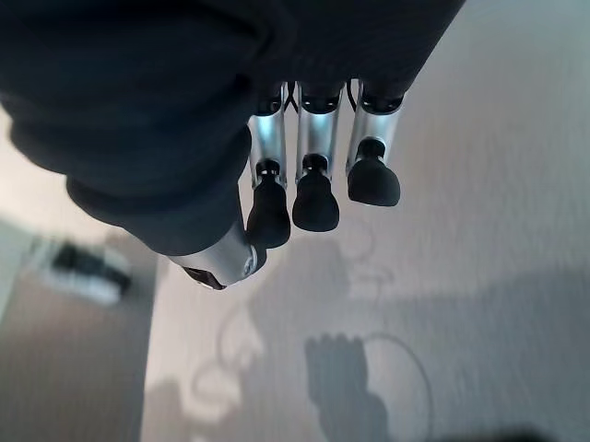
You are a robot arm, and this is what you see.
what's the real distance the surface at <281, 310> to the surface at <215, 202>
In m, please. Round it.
About 0.35 meters.
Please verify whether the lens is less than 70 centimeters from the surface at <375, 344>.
Yes.
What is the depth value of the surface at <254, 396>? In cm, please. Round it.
About 38 centimeters.
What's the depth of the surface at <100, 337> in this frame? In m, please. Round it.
About 0.45 meters.
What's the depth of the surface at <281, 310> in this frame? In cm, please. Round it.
About 41 centimeters.
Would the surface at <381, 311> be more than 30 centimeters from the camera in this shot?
Yes.
